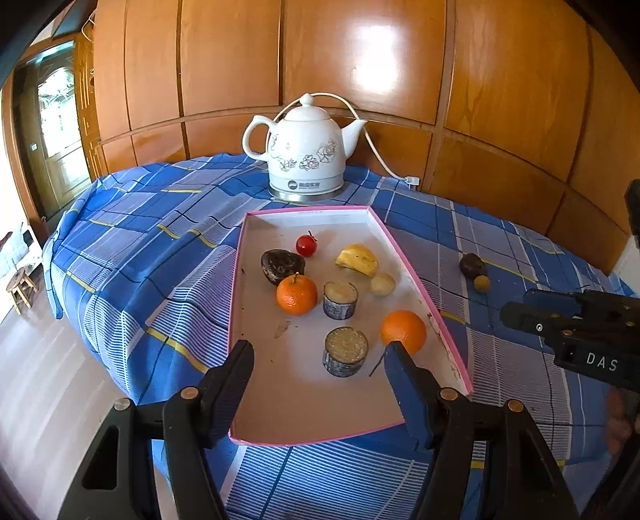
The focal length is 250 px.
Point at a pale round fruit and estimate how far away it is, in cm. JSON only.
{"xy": [383, 284], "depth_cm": 24.8}
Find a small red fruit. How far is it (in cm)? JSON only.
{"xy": [306, 245], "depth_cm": 29.5}
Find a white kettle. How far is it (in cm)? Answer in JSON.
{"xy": [306, 160], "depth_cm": 37.6}
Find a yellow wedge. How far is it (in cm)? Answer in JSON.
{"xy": [357, 260], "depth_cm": 26.8}
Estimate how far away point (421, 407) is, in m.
0.068
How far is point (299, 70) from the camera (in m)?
0.425
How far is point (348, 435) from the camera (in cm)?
13.6
